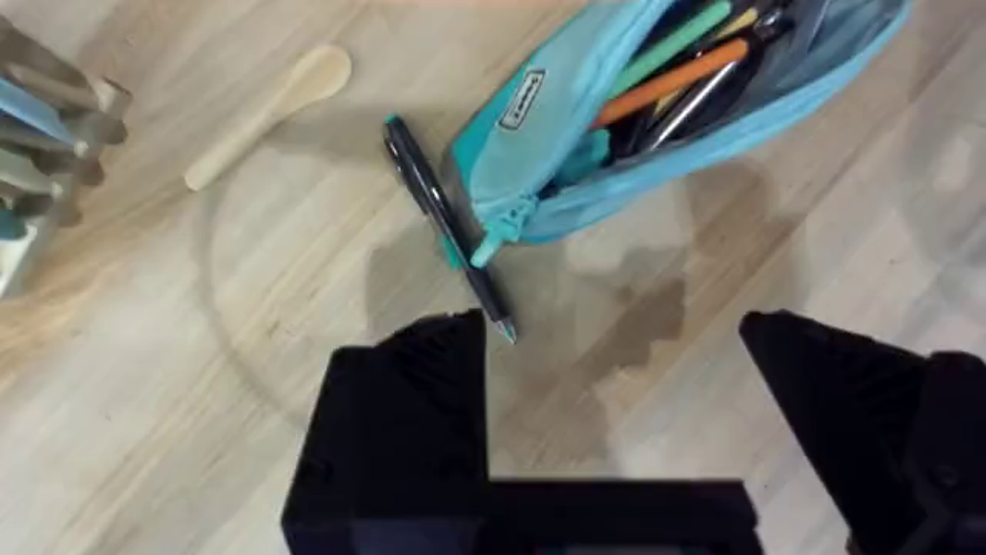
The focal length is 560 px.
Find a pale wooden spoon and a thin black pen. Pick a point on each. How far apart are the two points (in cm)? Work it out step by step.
Pale wooden spoon: at (265, 108), depth ≈ 30.3 cm
Thin black pen: at (444, 224), depth ≈ 31.5 cm
Difference across the image ≈ 11.4 cm
Depth difference = 31.5 − 30.3 = 1.2 cm
Total distance = √(difference across the image² + depth difference²) = √(11.4² + 1.2²) = 11.5 cm
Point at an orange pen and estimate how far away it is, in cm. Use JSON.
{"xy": [678, 80], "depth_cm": 28.9}
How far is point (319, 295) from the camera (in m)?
0.318
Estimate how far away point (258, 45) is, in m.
0.303
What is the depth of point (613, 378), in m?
0.343
